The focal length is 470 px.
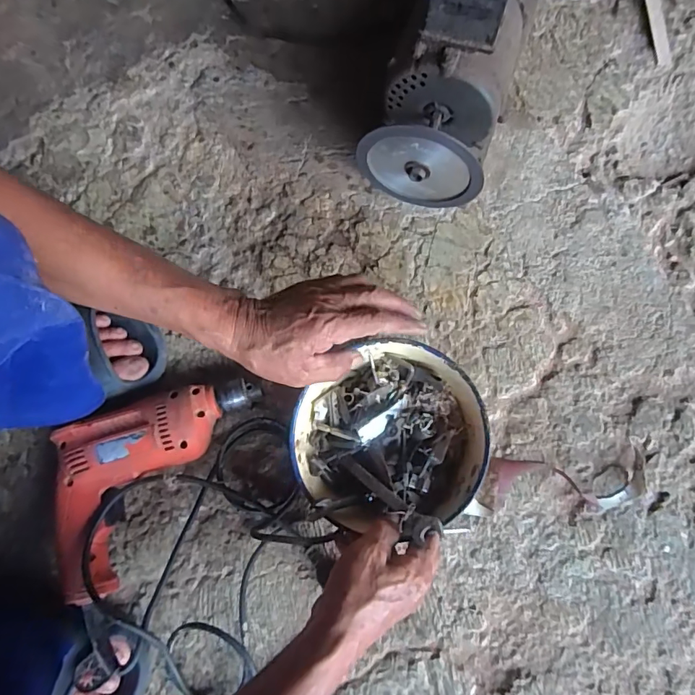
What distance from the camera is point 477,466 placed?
440mm

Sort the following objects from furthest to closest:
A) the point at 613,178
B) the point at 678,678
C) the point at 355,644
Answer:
the point at 613,178, the point at 678,678, the point at 355,644

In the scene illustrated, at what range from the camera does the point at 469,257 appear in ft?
1.842

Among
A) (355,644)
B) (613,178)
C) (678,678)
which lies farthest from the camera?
(613,178)

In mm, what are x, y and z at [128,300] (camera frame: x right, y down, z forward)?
(-172, -37, 370)

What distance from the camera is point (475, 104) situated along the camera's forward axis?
433 mm

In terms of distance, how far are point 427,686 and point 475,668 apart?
52 mm

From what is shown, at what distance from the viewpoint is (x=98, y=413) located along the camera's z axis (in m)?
0.480

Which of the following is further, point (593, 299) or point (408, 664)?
point (593, 299)

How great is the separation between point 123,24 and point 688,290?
800 millimetres

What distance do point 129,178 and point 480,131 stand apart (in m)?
0.418

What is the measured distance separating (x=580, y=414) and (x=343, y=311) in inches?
12.83

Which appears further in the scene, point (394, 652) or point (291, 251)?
point (291, 251)

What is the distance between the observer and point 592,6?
25.16 inches

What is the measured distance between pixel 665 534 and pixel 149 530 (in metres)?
0.546

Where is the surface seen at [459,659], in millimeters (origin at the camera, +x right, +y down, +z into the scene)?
(112, 313, 473)

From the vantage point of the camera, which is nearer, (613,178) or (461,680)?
(461,680)

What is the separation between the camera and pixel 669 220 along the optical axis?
585mm

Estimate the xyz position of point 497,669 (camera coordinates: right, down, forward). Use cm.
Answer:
(15.1, 32.3, 47.4)

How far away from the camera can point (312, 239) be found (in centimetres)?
56.8

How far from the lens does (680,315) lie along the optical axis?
556 millimetres

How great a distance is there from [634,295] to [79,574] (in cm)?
66.4

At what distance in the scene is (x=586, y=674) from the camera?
18.45 inches
